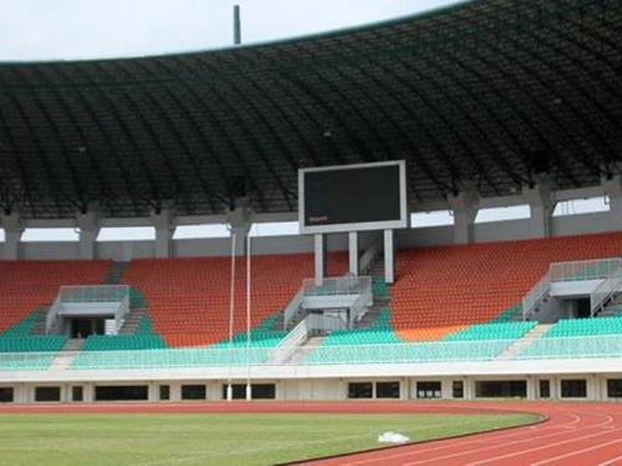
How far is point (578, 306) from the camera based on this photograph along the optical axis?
54904mm

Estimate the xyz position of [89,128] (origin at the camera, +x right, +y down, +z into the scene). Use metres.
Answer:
(-11.15, -5.29, 59.03)

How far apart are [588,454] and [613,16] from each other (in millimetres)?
26458

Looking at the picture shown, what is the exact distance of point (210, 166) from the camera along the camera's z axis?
63.3 meters

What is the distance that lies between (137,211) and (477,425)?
1677 inches

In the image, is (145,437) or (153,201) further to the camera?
(153,201)

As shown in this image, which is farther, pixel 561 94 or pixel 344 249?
pixel 344 249

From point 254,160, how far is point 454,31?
64.2 ft

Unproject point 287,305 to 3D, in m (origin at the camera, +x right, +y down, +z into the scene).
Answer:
(-1.19, 3.64, 58.48)

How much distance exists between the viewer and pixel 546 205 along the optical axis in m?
60.0

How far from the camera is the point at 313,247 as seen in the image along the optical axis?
65.1 m

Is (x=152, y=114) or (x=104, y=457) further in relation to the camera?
(x=152, y=114)

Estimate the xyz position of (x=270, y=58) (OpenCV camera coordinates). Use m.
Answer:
(-1.69, -7.39, 49.27)

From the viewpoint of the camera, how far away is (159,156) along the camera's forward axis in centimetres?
6227

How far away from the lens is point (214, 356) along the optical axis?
5140 centimetres

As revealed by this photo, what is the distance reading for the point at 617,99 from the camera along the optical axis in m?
51.4

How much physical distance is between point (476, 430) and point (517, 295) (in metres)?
28.1

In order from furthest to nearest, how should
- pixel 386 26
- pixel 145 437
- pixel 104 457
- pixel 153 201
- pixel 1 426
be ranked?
pixel 153 201
pixel 386 26
pixel 1 426
pixel 145 437
pixel 104 457

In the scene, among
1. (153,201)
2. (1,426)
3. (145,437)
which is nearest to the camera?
(145,437)

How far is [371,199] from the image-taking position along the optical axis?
55448mm

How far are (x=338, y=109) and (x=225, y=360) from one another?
13122mm

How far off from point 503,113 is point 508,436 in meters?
32.4

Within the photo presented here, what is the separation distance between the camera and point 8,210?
6642cm
